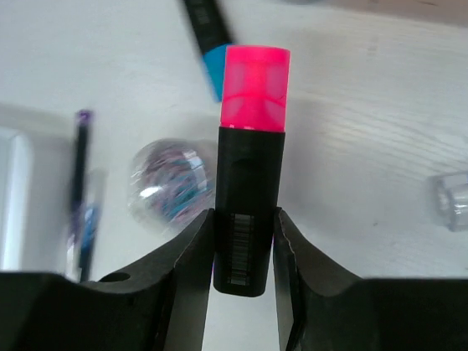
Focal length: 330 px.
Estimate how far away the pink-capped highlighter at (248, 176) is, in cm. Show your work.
Real size ≈ 10.2 cm
Endpoints: (241, 294), (257, 47)
Size in pixels = sqrt((257 - 241)^2 + (294 - 47)^2) = 248 px
Depth = focal length * real size / size in pixels = 330 * 10.2 / 248 = 13.6 cm
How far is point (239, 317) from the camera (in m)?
0.25
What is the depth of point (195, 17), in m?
0.22
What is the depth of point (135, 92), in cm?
25.7
